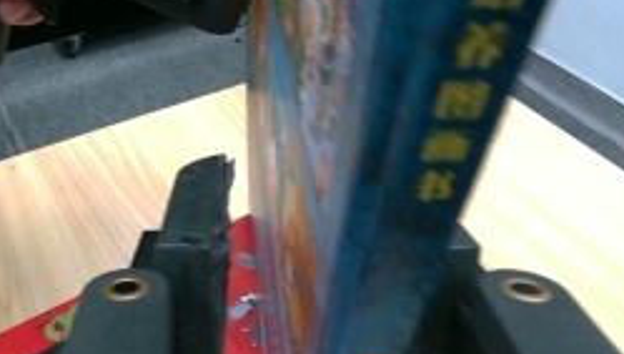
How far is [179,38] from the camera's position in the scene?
1692 millimetres

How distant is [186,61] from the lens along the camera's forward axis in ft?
5.263

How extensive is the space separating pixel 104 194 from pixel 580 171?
0.385m

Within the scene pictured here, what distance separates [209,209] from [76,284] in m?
0.293

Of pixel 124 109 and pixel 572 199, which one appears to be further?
pixel 124 109

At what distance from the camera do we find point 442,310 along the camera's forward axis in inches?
3.17

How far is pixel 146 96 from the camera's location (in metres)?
1.468

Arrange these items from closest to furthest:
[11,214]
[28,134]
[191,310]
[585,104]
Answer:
[191,310]
[11,214]
[28,134]
[585,104]

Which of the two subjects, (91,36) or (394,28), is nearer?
(394,28)

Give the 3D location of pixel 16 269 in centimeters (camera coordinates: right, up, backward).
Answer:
(-19.5, -6.2, -33.8)

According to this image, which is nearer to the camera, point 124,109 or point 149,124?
point 149,124

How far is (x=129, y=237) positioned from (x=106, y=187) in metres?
0.054

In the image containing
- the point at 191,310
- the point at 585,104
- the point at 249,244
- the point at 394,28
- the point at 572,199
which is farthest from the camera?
the point at 585,104

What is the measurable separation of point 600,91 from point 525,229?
131.6 cm

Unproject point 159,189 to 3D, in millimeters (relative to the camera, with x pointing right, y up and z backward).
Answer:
(-117, -10, -404)

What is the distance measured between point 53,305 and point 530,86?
1.605 meters

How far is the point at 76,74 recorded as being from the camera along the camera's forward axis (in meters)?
1.507

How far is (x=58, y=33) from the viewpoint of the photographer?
1.431 metres

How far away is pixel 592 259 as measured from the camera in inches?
16.17

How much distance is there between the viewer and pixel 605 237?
0.429m

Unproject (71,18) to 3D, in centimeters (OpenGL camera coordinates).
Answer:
(-66.6, 43.8, -142.7)

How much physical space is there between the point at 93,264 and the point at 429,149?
0.344m

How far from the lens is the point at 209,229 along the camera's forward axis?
8.0 centimetres
